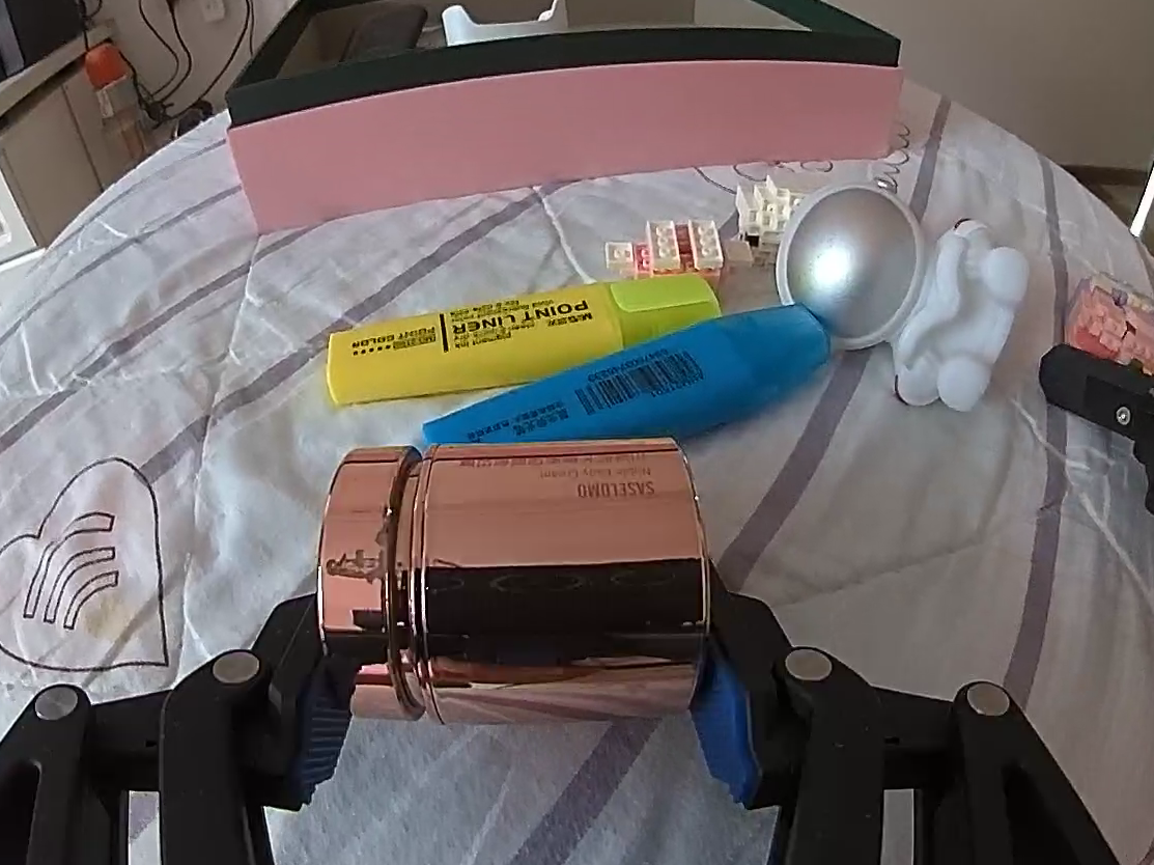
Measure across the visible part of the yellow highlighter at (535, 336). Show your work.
Real size: about 10.1 cm
Edges: (324, 376), (718, 303)
Apparent size = sqrt((718 - 324)^2 + (376 - 303)^2) = 401 px
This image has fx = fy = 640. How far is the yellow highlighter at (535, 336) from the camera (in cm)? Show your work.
Depth = focal length * real size / apparent size = 640 * 10.1 / 401 = 16.1 cm
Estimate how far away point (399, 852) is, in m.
0.08
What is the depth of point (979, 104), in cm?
147.8
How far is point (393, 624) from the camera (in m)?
0.08
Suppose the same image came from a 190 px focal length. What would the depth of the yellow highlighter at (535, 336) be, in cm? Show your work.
Depth = focal length * real size / apparent size = 190 * 10.1 / 401 = 4.8 cm
